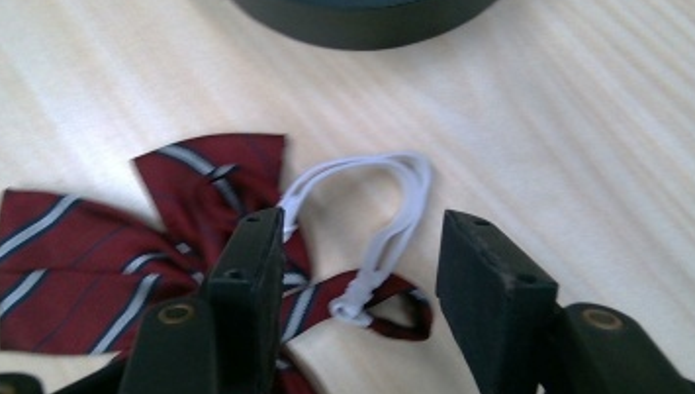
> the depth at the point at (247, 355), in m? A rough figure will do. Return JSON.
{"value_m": 0.07}
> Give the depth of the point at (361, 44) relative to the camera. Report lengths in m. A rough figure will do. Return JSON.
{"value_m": 0.16}
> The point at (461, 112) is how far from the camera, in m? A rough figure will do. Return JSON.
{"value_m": 0.16}
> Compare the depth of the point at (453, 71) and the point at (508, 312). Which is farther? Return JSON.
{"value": "point at (453, 71)"}
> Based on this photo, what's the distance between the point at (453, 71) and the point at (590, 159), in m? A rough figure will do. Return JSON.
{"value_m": 0.06}
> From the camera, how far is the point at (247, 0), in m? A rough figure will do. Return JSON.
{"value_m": 0.15}
